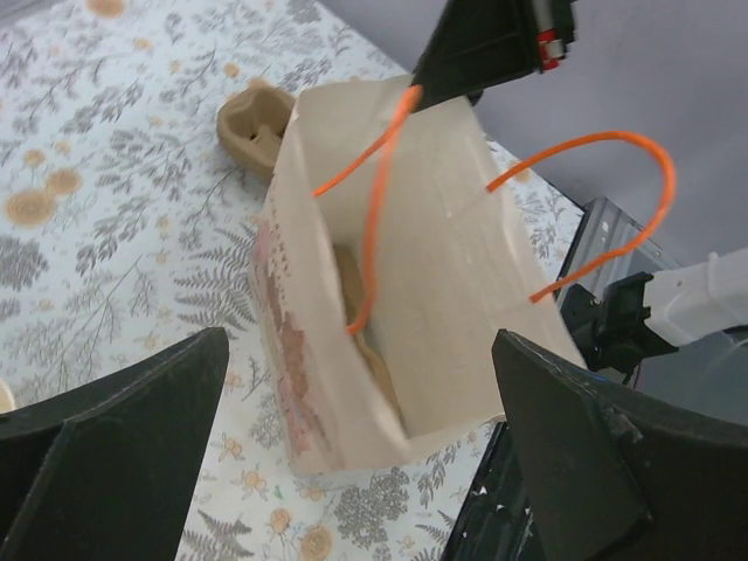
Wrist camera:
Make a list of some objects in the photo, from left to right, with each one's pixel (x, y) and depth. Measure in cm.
1. brown cardboard object: [251, 125], 51.8 cm
2. brown cardboard object: [352, 286], 48.0 cm

